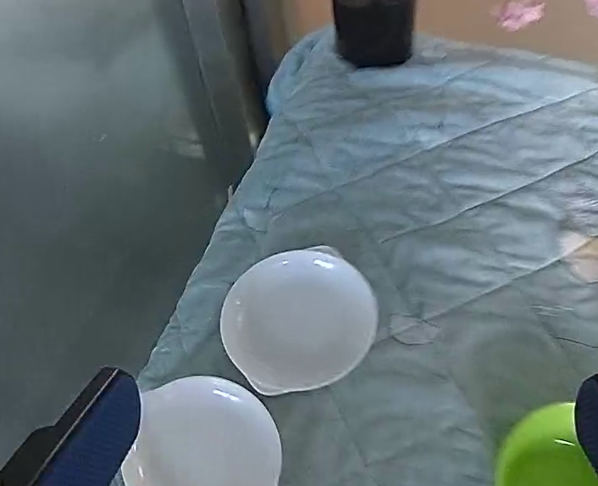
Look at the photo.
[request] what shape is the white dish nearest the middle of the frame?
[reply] It's roughly round, with small pointed tabs on opposite sides of the rim.
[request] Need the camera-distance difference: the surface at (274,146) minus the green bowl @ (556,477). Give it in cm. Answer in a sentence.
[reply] From the camera, the surface at (274,146) is more distant than the green bowl @ (556,477) by 27.6 centimeters.
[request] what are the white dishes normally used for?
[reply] holding or serving food
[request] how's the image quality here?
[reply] a bit soft and grainy
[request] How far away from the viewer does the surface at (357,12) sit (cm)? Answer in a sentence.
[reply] In camera coordinates, the surface at (357,12) has a depth of 66.6 centimeters.
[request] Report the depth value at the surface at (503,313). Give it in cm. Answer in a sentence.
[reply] The distance between the lens and the surface at (503,313) is 47.2 centimeters.
